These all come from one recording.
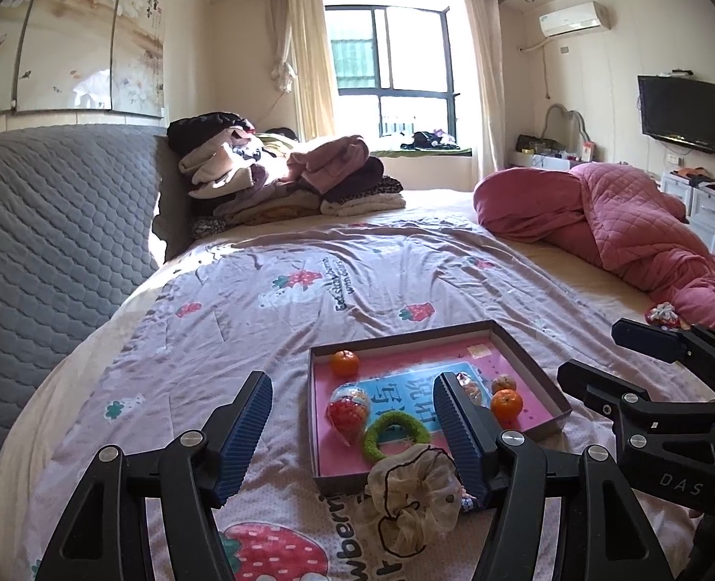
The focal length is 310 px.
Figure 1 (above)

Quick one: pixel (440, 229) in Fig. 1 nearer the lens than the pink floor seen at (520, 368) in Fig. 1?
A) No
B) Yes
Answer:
A) No
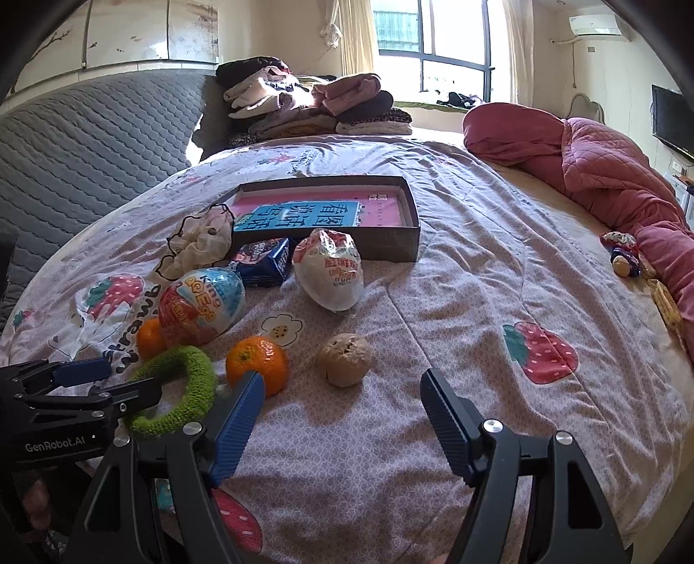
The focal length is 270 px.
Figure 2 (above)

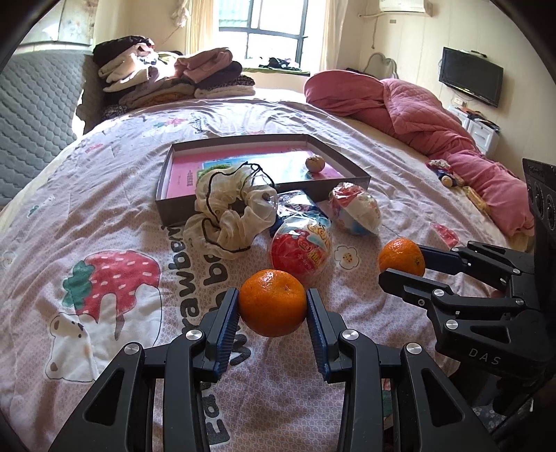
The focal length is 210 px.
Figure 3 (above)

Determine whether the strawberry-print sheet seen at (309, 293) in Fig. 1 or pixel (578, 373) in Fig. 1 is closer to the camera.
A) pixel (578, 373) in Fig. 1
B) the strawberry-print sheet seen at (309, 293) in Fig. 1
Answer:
A) pixel (578, 373) in Fig. 1
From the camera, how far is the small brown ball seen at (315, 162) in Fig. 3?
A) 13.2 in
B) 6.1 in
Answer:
A) 13.2 in
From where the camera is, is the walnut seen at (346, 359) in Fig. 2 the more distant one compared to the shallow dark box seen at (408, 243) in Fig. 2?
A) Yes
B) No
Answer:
B) No
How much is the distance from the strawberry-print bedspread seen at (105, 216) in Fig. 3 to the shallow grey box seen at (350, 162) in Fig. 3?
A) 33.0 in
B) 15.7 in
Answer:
B) 15.7 in
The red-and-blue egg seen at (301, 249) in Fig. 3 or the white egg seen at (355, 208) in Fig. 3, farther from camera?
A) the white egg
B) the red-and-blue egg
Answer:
A) the white egg
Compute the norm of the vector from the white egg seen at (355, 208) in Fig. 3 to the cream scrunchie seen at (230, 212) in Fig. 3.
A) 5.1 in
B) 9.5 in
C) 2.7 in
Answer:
A) 5.1 in
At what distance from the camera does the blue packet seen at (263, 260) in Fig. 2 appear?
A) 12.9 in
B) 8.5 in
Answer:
B) 8.5 in
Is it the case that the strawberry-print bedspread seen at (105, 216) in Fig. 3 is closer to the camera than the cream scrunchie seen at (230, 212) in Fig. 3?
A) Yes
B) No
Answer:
B) No
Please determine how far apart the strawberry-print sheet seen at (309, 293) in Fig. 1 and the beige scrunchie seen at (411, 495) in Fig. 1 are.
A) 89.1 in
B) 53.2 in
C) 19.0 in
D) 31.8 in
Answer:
C) 19.0 in
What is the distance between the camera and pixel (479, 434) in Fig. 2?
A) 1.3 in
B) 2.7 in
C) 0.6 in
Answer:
B) 2.7 in
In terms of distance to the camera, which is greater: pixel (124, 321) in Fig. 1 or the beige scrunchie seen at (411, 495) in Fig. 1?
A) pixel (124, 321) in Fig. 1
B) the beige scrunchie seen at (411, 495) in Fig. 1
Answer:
A) pixel (124, 321) in Fig. 1
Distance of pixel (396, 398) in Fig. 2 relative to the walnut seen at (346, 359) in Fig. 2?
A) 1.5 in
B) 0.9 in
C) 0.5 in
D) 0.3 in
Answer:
A) 1.5 in
